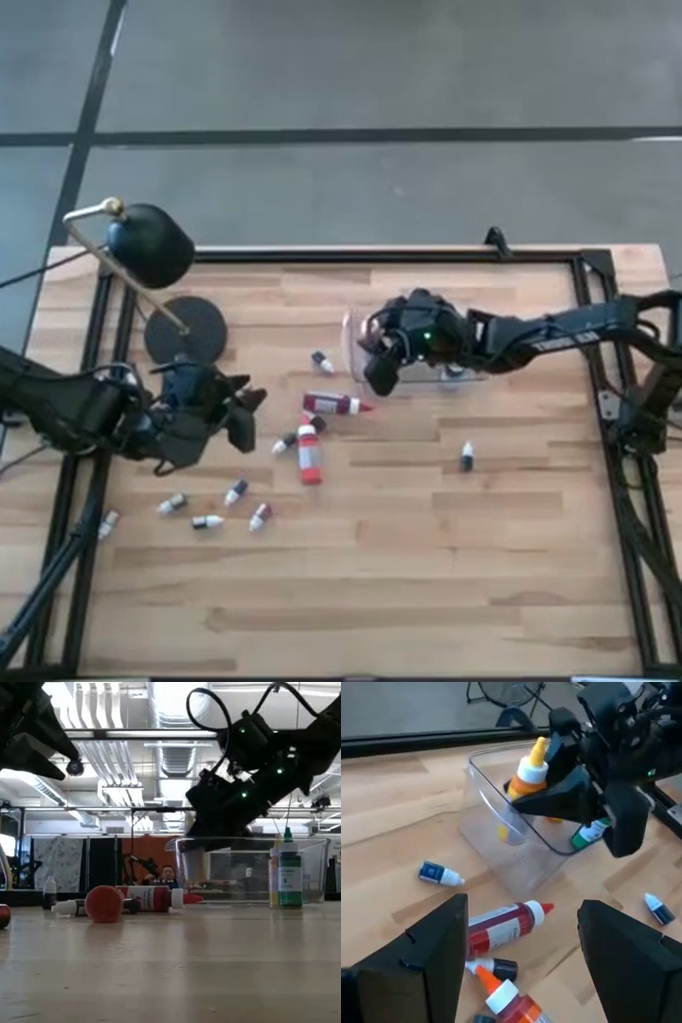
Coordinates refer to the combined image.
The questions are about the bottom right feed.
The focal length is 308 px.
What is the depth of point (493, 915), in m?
0.32
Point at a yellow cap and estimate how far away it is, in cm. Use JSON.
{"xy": [538, 751], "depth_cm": 31.0}
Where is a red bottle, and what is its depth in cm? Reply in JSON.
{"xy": [506, 924], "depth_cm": 31.0}
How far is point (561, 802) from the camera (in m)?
0.30
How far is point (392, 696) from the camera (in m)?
2.26
